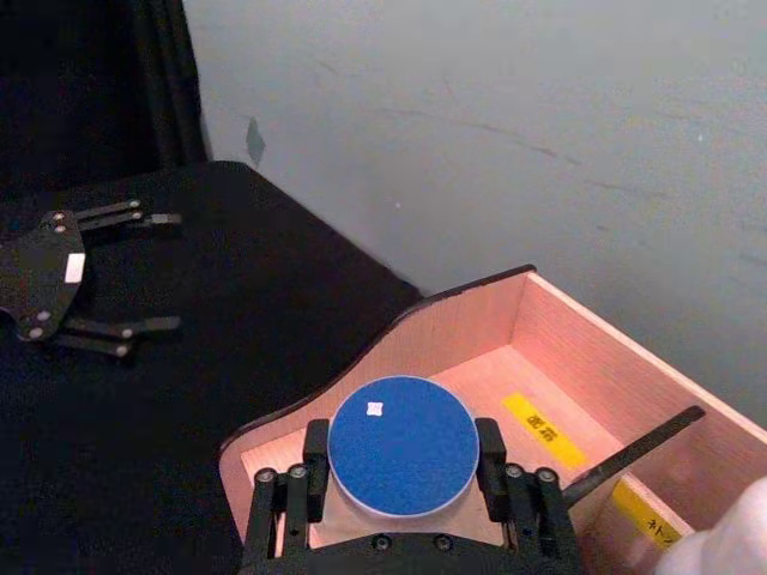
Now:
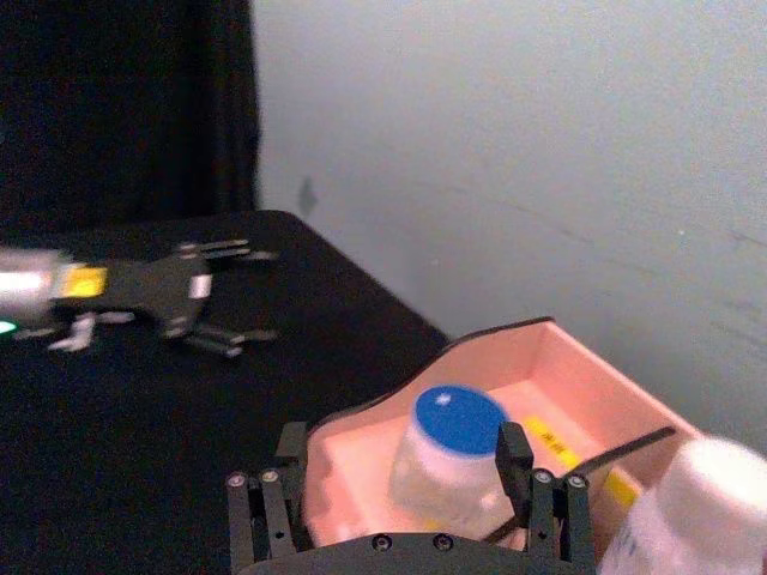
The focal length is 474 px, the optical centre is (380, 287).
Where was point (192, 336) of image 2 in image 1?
[61, 335]
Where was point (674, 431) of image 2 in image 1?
[702, 413]
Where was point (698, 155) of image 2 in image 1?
[727, 21]
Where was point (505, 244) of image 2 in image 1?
[475, 176]
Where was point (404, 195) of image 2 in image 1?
[356, 128]
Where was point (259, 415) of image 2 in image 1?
[194, 408]
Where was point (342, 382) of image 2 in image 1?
[295, 358]
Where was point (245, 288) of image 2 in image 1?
[184, 254]
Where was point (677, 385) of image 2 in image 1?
[695, 336]
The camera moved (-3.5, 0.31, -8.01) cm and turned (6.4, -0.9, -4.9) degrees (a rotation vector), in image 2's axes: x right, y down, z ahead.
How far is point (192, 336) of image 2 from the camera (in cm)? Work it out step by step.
In image 1: (61, 335)
Lens distortion: small
Corrected for the turn = (61, 335) rotated by (-6.4, 0.9, 4.9) degrees = (62, 361)
Shift in x = 62 - 192 = -130 px
Pixels from centre = 62 - 380 = -318 px
Depth = (focal length · move right - pixels from centre · move ahead) / shift = (474 · (-3.5) - (-318) · (-8.01)) / (-130) = (-1659 - 2547.18) / (-130) = -4206.18 / (-130) = 32.4 cm
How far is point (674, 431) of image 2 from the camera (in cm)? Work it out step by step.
In image 1: (702, 413)
Lens distortion: small
Corrected for the turn = (702, 413) rotated by (-6.4, 0.9, 4.9) degrees = (712, 503)
Shift in y = 503 - 431 = 72 px
Pixels from centre = 503 - 287 = 216 px
Depth = (focal length · move down - pixels from centre · move ahead) / shift = (474 · 0.31 - 216 · (-8.01)) / 72 = (146.94 - (-1730.16)) / 72 = 1877.1 / 72 = 26.1 cm
